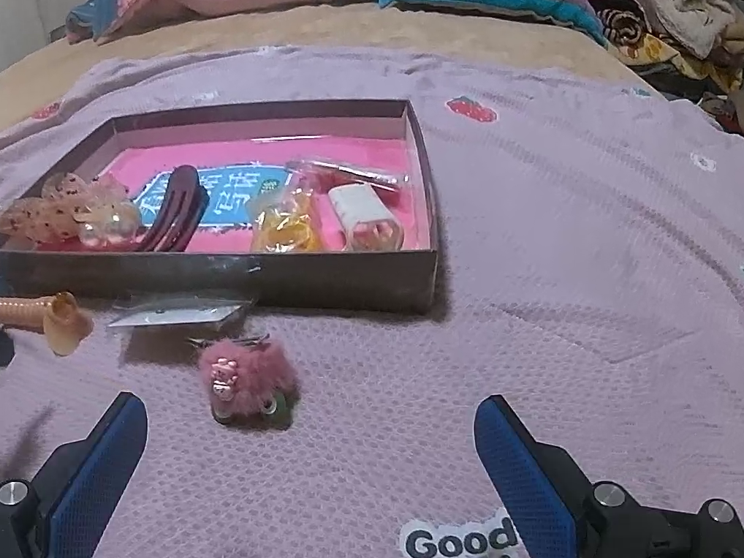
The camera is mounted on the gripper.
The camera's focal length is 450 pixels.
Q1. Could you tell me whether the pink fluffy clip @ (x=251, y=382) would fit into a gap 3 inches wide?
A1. Yes.

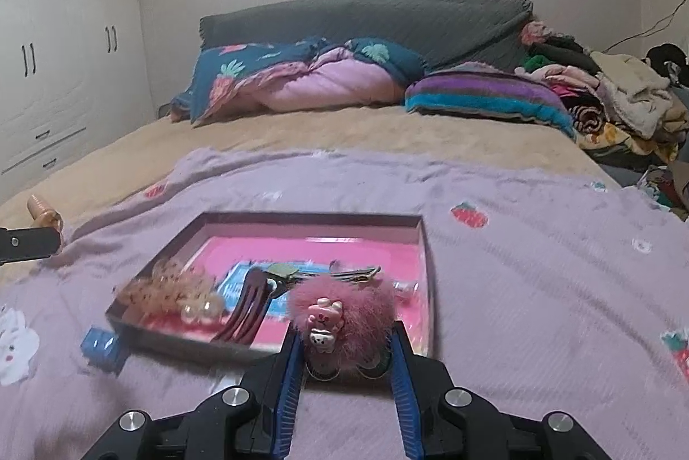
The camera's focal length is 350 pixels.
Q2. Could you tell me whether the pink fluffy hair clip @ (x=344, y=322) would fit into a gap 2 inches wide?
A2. Yes.

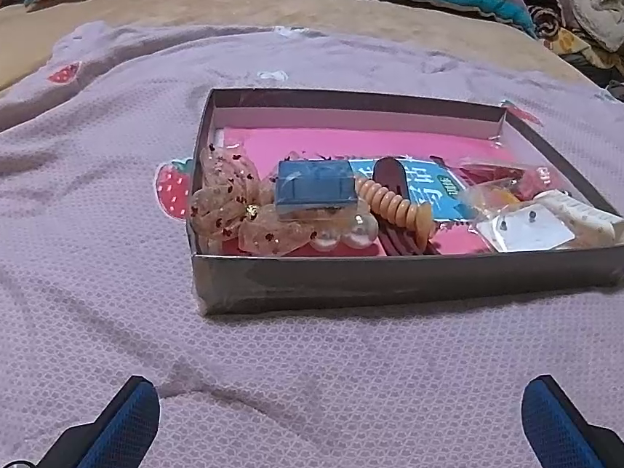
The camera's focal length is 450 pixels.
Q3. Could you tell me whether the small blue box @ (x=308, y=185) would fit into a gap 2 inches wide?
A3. Yes.

